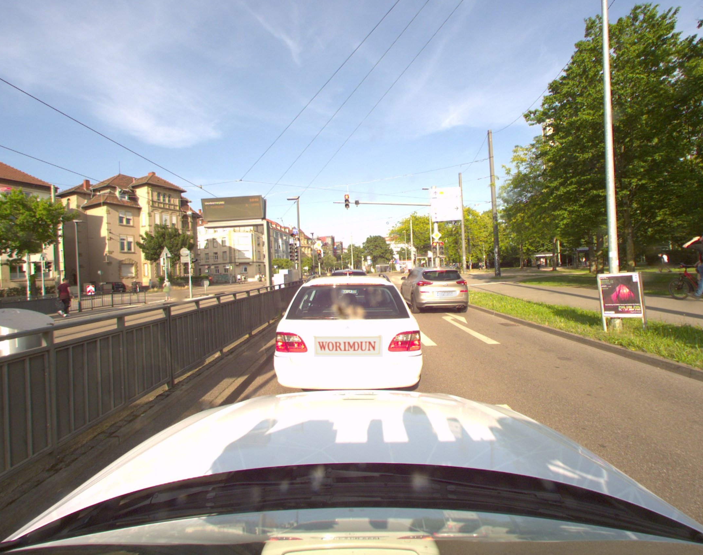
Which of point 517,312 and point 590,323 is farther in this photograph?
point 517,312

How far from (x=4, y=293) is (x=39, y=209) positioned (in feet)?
33.8

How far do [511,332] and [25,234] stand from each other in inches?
1570

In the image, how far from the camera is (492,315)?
1038 centimetres

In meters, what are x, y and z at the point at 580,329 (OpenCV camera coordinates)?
(5.00, 1.11, 6.99)

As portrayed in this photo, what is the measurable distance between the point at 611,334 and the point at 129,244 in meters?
55.5

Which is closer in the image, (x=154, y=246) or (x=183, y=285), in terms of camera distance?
(x=154, y=246)

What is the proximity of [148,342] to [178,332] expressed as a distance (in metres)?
0.55

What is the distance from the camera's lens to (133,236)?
46.6 m

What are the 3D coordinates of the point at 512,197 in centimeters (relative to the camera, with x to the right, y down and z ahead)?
(1255, -619, 2474)

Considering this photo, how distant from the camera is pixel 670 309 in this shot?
8.17 m

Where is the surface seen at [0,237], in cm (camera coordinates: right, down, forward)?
(-3060, -346, 2724)

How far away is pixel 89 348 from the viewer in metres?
2.59

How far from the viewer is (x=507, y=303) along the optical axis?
11447 mm

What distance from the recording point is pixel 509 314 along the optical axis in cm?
972

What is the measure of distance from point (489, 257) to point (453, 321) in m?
77.1

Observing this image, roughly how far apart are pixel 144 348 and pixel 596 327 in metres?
8.31

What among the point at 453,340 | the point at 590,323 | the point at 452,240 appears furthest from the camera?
the point at 452,240

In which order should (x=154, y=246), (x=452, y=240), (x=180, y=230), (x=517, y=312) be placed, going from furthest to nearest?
(x=452, y=240) > (x=180, y=230) > (x=154, y=246) > (x=517, y=312)

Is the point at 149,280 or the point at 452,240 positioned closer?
the point at 149,280

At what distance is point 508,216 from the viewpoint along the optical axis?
76.1 ft

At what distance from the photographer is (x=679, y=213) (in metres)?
13.5

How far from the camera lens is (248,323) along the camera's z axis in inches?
256
